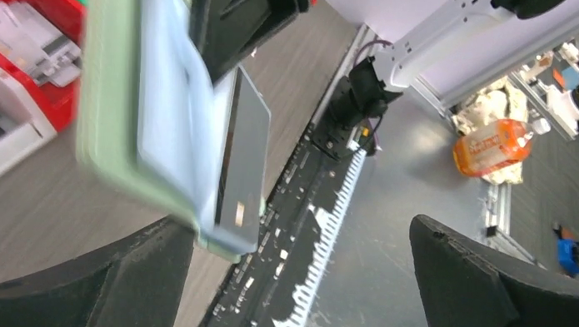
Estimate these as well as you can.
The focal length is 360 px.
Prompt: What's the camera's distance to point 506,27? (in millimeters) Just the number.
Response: 746

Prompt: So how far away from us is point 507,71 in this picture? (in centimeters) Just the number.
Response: 80.1

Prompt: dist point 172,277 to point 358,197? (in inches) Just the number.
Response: 22.0

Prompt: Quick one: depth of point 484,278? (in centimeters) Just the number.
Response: 8.3

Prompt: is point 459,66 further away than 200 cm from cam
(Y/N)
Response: N.

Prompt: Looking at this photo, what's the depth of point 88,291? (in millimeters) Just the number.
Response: 78

